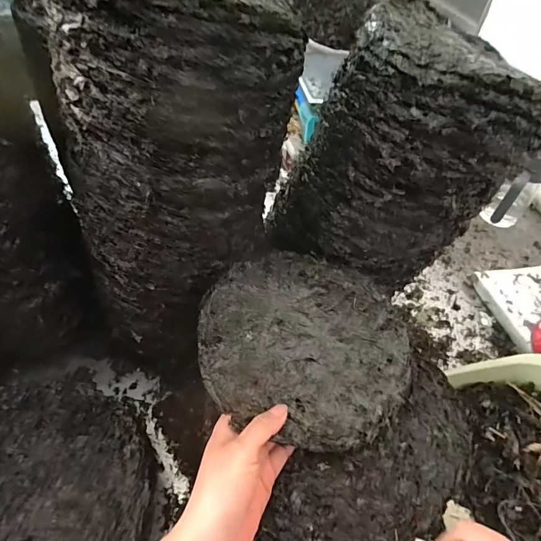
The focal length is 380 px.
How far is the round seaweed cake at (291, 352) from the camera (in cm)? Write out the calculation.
Edge pixels: (197, 352), (412, 352)
Physical size ≈ 20.5 cm
Size in pixels = 412 - 197 = 215 px
Distance from the camera = focal length × physical size / size in pixels = 380 × 20.5 / 215 = 36.2 cm
